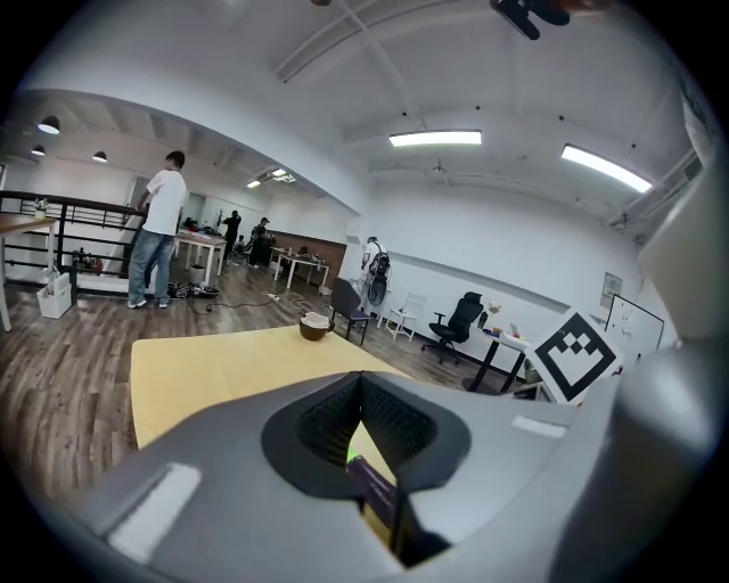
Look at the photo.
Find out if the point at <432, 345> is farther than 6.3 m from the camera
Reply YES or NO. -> NO
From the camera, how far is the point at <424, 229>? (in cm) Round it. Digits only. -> 343
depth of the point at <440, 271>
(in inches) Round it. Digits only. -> 130
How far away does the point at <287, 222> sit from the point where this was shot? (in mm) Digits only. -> 5886
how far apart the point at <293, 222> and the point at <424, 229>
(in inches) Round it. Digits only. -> 192
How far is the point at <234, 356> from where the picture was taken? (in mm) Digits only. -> 338
